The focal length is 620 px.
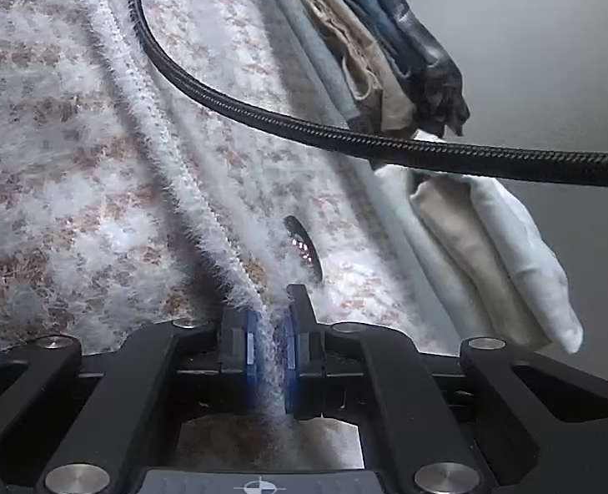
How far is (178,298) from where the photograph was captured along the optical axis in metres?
0.145

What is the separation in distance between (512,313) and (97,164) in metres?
0.587

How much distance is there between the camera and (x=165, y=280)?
0.466 ft

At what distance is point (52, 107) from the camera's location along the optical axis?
12.2 cm

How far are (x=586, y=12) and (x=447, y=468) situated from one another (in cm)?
198.6

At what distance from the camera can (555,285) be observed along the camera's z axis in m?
0.633

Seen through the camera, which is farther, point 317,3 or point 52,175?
point 317,3

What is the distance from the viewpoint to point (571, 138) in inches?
70.16

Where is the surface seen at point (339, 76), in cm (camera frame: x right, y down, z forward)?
(4.0, -18.8, 67.5)

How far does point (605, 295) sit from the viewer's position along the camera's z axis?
1857mm

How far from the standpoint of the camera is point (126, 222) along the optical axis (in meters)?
0.136

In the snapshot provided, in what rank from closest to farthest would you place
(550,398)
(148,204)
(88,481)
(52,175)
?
(88,481) < (550,398) < (52,175) < (148,204)

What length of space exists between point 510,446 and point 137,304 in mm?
86

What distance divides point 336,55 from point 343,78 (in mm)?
32

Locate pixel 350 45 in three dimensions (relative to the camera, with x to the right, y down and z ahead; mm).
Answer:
(54, -224, 676)

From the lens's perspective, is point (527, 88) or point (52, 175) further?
point (527, 88)

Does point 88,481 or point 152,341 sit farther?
point 152,341

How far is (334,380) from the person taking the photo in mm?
100

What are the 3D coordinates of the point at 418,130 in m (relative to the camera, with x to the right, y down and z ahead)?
(0.132, -0.131, 0.701)

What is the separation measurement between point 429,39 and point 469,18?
125.8 centimetres

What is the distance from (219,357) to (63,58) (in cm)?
7.8

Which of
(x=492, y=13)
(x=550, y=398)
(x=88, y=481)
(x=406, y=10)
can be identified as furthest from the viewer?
(x=492, y=13)

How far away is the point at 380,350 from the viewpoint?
0.327 ft
